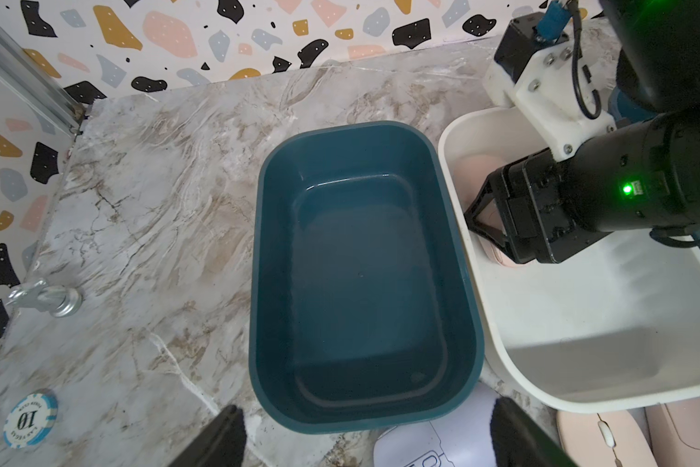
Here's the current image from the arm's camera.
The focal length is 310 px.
- How far away along the pointing direction is the poker chip seen at (30, 416) from the gripper fingertips? I need it in centimetres. No need to be exact. Don't use digits.
- Twelve centimetres
- How far away along the pointing direction is the lavender mouse seen at (437, 462) from the gripper fingertips? I need it in centimetres. No need to be exact. Don't use digits.
- Six centimetres
- What up/down adjustment of the end effector, in its own frame, centers it on the lavender mouse seen at (437, 462)? I need it in centimetres. No need to be exact. Don't use digits.
- Down thirteen centimetres
- I'm aiming for the lavender mouse seen at (437, 462): left or right from here?
- Right
- For alignment with the poker chip seen at (30, 416), is a rightward move of the end effector required? Write 1 for yes and 0 for no.
- 0
